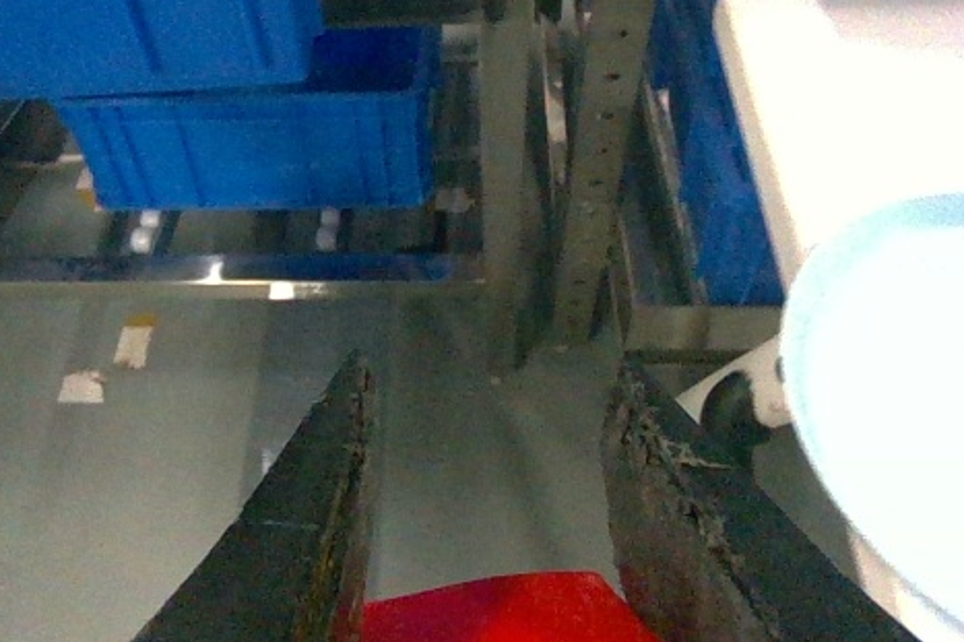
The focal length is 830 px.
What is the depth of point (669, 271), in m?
0.838
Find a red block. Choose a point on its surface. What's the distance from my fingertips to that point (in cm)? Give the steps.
Where the fingertips would meet: at (482, 385), depth ≈ 10.1 cm
Red block: at (535, 622), depth ≈ 8.7 cm
Ahead = object depth - fingertip depth = 8.7 - 10.1 = -1.4 cm
Right of the fingertips ≈ 0.4 cm
Down from the fingertips ≈ 2.2 cm
Straight-line distance = √(ahead² + right² + down²) = √((-1.4)² + 0.4² + 2.2²) = 2.6 cm
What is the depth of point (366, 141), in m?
0.917
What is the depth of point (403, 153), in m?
0.923
